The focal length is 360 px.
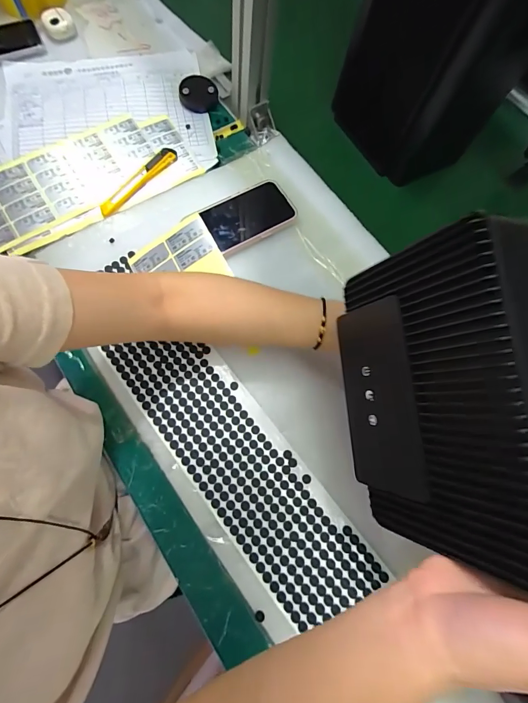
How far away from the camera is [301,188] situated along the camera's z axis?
1.631 ft

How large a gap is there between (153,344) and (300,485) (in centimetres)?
23.3

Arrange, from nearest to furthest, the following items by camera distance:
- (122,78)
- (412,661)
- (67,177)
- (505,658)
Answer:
(505,658)
(412,661)
(67,177)
(122,78)

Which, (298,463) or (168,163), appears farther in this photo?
(168,163)

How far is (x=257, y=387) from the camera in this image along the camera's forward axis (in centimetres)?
43.3

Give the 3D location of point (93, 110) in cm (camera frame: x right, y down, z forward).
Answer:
(-26.2, -37.1, 52.1)

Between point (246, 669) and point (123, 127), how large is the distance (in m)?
0.65

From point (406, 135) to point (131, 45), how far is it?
47.4 centimetres

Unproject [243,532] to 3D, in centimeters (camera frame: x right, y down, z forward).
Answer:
(-2.2, 18.8, 38.3)

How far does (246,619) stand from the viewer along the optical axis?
367mm

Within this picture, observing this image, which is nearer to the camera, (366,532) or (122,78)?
(366,532)

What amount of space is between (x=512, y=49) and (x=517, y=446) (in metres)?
0.44

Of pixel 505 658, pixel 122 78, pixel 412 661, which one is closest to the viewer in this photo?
pixel 505 658

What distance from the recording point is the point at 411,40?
0.42 meters

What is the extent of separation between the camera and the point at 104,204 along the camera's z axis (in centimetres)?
47.4

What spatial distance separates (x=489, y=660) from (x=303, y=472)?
238 mm

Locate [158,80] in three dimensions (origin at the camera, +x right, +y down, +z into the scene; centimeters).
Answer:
(-16.7, -43.0, 53.7)

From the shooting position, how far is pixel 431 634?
0.19 metres

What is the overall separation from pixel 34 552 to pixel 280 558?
23.7 centimetres

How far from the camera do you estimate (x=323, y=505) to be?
0.40m

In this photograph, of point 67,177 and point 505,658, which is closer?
point 505,658

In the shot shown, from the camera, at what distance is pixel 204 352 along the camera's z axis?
16.90 inches

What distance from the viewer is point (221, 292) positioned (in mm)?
357
